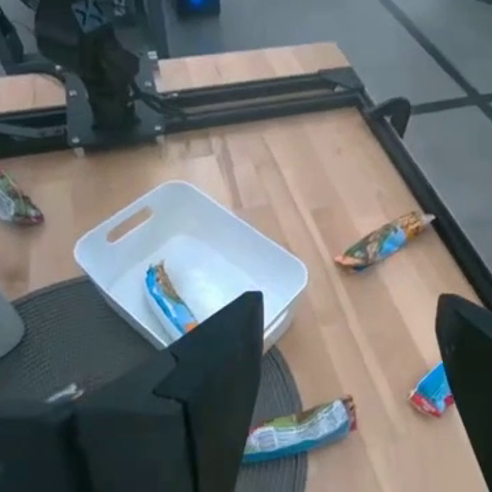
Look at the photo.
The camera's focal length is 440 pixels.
The white tub at 271,267 sits 355 millimeters from the gripper's fingertips.
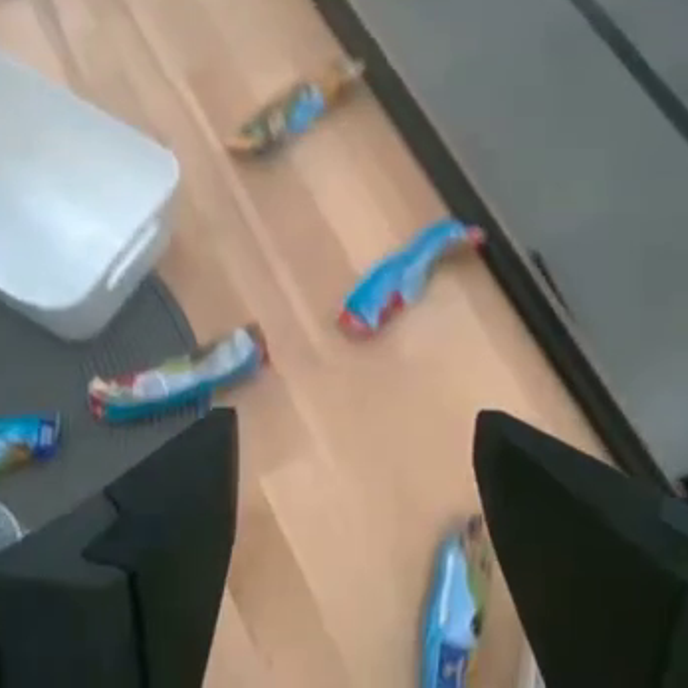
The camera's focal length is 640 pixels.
The blue bar at 451,613 sits 355 millimeters from the gripper's fingertips.
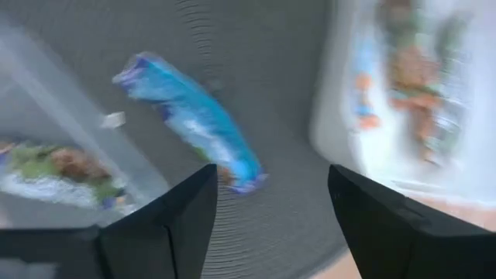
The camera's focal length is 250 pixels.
The blue bar at 194,120 sits 97 millimeters from the gripper's fingertips.
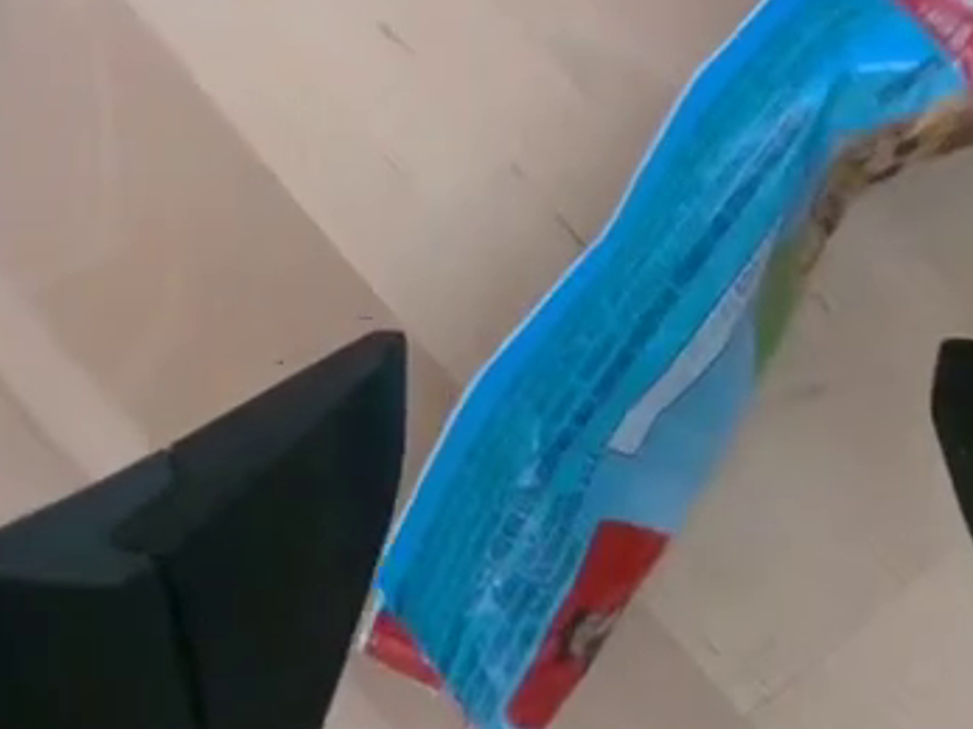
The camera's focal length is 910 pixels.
The blue bar at 682,326 sits 12 millimeters from the gripper's fingertips.
